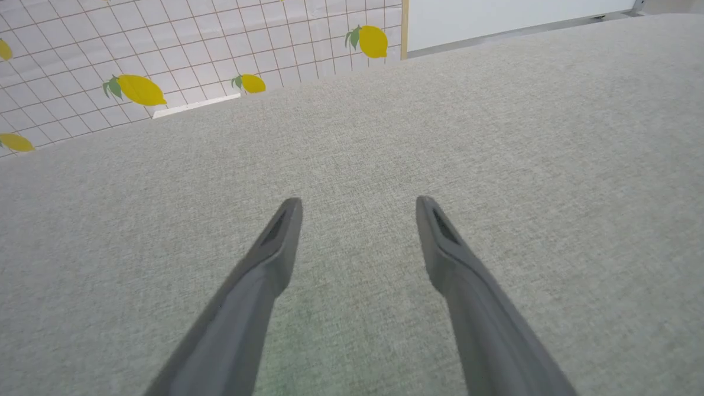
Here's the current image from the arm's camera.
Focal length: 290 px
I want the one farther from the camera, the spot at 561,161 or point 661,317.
the spot at 561,161
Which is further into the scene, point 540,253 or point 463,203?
point 463,203
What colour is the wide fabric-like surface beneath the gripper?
The surface is grey.
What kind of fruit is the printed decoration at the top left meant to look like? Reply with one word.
Lemon
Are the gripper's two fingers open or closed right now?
They are open.
